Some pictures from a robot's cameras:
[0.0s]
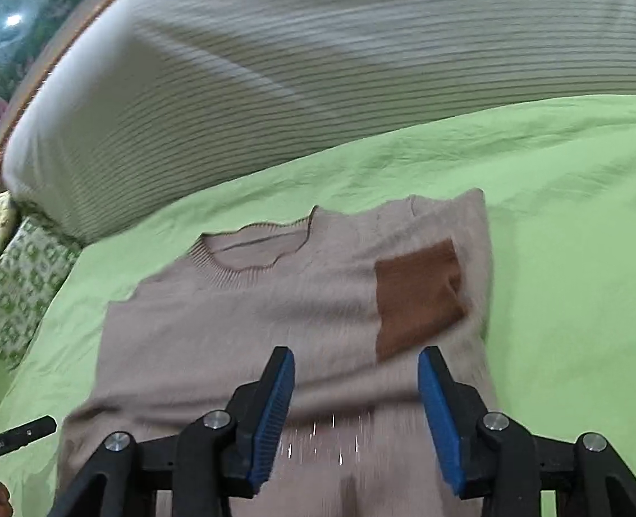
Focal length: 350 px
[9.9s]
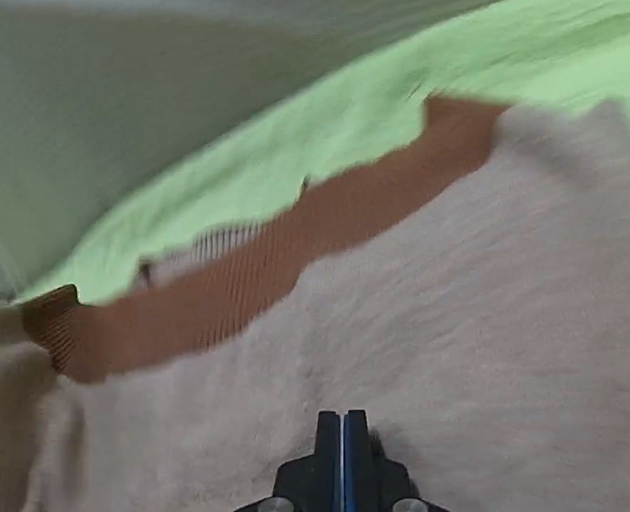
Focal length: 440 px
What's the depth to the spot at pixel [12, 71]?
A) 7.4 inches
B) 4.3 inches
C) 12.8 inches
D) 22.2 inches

C)

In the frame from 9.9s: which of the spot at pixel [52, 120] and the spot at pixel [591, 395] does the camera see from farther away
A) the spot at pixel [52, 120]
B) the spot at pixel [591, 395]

A)

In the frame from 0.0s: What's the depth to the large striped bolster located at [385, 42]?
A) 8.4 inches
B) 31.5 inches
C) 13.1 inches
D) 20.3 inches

C)

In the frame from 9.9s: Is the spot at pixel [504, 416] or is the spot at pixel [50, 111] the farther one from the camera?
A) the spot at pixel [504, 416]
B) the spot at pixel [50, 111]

B)

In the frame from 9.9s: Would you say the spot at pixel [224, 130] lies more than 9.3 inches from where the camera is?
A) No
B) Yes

B)

